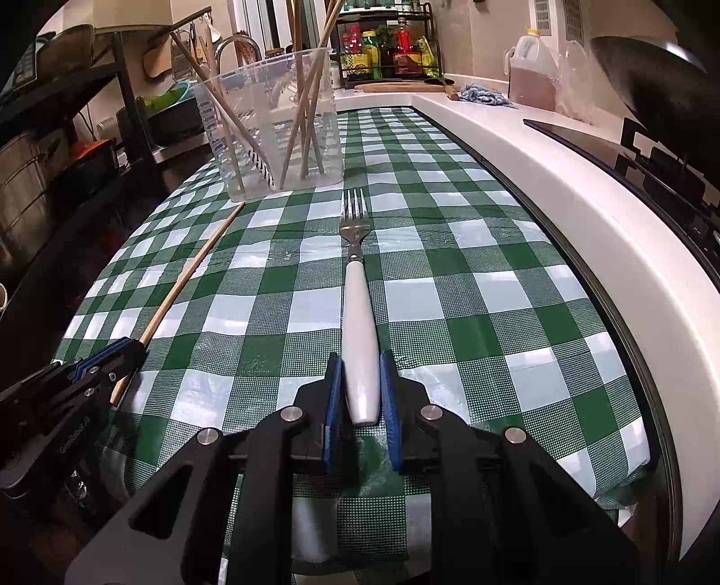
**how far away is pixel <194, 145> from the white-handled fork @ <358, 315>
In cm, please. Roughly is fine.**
Around 83 cm, point to point.

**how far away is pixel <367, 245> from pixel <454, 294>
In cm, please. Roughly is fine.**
Around 7 cm, point to point.

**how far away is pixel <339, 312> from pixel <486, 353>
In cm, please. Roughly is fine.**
Around 8 cm, point to point.

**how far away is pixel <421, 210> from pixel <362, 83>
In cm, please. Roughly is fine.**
Around 98 cm, point to point.

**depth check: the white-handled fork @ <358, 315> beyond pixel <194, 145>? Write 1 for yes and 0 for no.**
0

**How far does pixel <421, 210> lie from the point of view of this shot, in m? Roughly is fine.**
The depth is 0.22 m.

